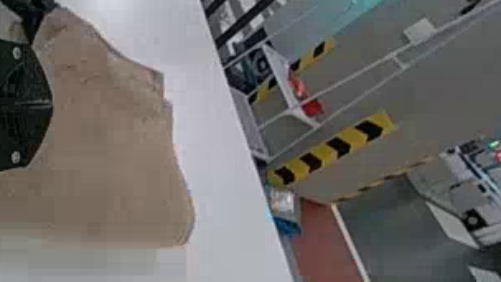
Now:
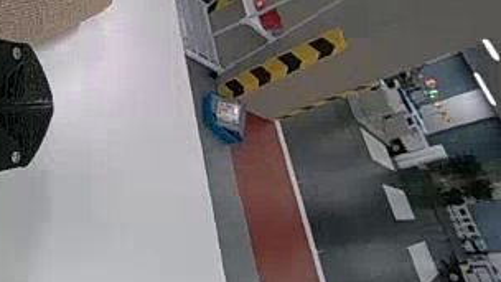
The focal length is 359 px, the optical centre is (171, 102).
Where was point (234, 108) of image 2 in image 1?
[287, 197]
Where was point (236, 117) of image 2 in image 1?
[291, 207]
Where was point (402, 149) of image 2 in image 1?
[481, 222]
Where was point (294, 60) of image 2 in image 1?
[342, 144]
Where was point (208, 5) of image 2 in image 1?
[248, 96]
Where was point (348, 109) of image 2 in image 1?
[408, 183]
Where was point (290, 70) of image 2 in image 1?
[340, 154]
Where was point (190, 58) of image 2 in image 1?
hidden
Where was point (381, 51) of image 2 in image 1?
[432, 128]
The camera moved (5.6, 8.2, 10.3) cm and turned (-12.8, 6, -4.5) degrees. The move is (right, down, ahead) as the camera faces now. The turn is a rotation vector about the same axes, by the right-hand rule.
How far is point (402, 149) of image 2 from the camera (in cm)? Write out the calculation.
In image 1: (481, 222)
Lens distortion: small
With the camera's turn undone = (481, 222) rotated by (12.8, -6, 4.5) degrees = (402, 151)
Parallax in y = 151 − 149 = 2 px, too small to triangulate
Depth ≈ 783.1 cm
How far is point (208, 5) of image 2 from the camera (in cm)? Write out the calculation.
In image 1: (248, 96)
Lens distortion: small
With the camera's turn undone = (248, 96) rotated by (12.8, -6, 4.5) degrees = (214, 20)
Parallax in y = 20 − 5 = 15 px
Pixels from centre = 20 − 102 = -82 px
Depth = (focal length × move down − pixels from centre × move ahead) / parallax = (359 × 8.2 − (-82) × 10.3) / 15 = (2943.8 − (-844.6)) / 15 = 3788.4 / 15 = 252.6 cm
